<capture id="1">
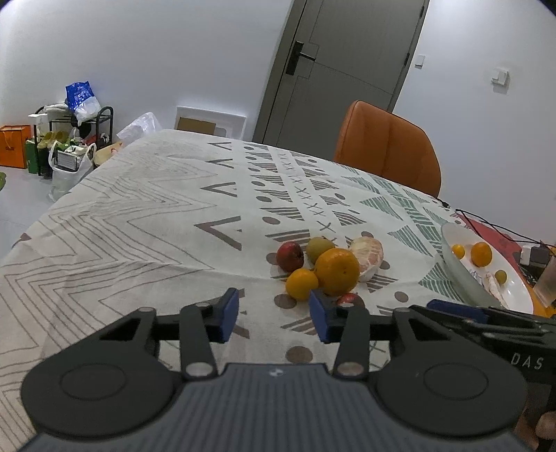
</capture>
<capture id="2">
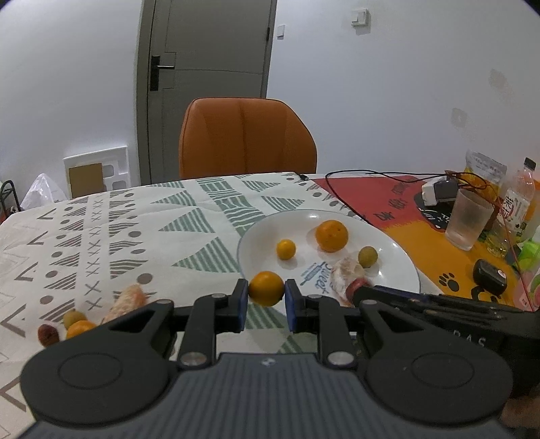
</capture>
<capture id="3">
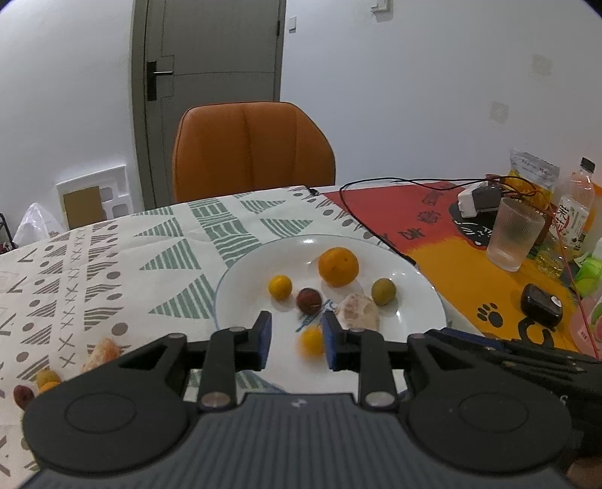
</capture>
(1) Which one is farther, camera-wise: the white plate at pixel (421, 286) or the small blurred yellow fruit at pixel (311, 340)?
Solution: The white plate
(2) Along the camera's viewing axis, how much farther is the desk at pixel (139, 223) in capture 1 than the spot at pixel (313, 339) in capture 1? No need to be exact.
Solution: 4 centimeters
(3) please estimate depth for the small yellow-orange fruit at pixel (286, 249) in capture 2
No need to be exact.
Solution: 29 centimeters
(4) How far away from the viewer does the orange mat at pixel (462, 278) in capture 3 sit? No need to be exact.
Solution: 34 centimeters
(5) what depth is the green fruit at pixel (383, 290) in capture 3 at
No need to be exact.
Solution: 27 centimeters
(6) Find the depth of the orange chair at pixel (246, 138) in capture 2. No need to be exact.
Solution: 78 centimeters
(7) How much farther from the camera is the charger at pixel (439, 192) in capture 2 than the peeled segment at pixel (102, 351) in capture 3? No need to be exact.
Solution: 33 centimeters
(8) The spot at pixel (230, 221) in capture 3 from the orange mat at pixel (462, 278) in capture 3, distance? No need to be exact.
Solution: 34 centimeters
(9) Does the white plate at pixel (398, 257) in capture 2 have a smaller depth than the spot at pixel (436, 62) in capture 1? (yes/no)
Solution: Yes
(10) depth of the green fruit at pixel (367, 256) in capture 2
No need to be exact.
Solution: 29 centimeters
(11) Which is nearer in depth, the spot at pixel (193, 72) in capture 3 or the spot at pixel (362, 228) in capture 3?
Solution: The spot at pixel (362, 228) in capture 3
